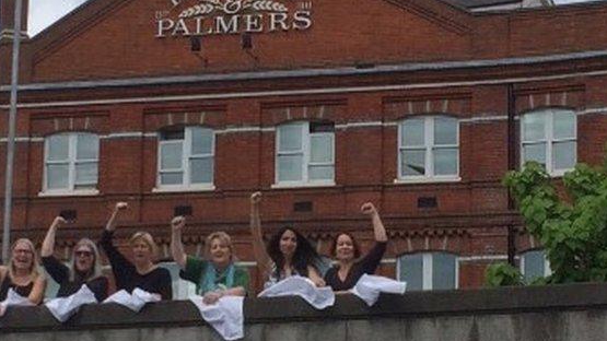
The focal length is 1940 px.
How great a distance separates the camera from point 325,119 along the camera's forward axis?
1863 inches

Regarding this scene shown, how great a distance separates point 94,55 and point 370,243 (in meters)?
8.89

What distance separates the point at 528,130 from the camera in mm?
45894

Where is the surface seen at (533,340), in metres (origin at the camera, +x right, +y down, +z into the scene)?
(1.56, 1.15, 13.15)

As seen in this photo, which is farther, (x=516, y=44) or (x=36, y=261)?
(x=516, y=44)

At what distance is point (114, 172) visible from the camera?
4811cm

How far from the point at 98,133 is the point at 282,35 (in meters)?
5.28

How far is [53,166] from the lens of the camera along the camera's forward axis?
160ft

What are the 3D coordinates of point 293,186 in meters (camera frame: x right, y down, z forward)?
(-0.24, 0.38, 46.94)

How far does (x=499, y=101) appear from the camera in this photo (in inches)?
1811

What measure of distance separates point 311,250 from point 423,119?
3238 centimetres

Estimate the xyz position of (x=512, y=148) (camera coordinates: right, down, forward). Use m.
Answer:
(4.90, -0.53, 45.57)

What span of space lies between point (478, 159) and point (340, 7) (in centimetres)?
530

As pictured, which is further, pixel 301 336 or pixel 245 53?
pixel 245 53

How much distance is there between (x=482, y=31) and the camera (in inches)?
1834

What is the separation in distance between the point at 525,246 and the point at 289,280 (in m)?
31.4

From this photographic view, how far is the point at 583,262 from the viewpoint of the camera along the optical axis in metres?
26.3

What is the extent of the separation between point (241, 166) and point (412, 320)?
1339 inches

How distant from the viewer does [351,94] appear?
46.9m

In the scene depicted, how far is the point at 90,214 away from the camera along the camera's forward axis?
48.1 meters
